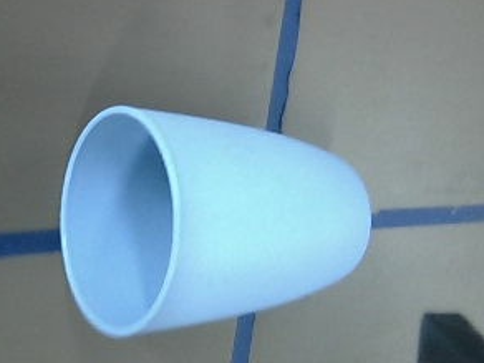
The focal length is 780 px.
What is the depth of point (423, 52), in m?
0.370
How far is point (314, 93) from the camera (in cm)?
34.7
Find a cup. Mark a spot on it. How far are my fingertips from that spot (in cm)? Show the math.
Where the fingertips would meet: pixel (183, 336), depth ≈ 15.9 cm
Cup: pixel (198, 221), depth ≈ 24.0 cm
Forward = object depth - fingertip depth = 24.0 - 15.9 = 8.1 cm
Right of the fingertips ≈ 1.0 cm
Down from the fingertips ≈ -1.6 cm
Straight-line distance = √(forward² + right² + down²) = √(8.1² + 1.0² + (-1.6)²) = 8.3 cm
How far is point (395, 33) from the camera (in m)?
0.360
